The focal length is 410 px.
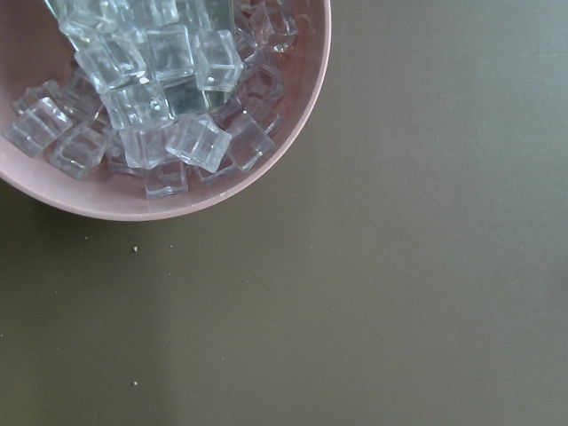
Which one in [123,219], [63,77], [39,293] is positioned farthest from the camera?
[39,293]

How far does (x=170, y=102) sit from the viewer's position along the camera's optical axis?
22.0 centimetres

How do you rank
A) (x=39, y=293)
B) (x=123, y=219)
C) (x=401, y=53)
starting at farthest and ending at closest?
(x=401, y=53) > (x=39, y=293) > (x=123, y=219)

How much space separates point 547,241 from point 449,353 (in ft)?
0.396

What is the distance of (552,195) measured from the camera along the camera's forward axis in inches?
13.03

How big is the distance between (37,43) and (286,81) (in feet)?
0.520

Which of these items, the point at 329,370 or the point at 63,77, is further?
the point at 329,370

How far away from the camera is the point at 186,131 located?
0.216m

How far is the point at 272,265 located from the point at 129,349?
12.1 cm

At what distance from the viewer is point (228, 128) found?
0.778ft

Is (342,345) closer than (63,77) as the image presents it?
No

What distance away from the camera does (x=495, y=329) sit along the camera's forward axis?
0.331 metres

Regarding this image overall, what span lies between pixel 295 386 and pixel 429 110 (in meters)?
0.236

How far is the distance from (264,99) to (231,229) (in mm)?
99

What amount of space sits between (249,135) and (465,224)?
0.196 meters

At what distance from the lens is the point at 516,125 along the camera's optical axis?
32.5 centimetres

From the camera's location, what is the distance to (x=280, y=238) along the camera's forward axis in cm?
30.9

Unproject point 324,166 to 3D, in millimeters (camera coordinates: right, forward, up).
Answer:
(30, 310, 34)

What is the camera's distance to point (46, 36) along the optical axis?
262mm

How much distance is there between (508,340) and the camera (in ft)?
1.091

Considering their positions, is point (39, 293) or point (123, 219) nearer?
point (123, 219)

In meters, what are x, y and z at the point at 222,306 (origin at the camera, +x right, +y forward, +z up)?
(-0.047, 0.306, -0.071)

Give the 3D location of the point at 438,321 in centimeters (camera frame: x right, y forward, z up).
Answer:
(12.2, 32.5, -8.7)
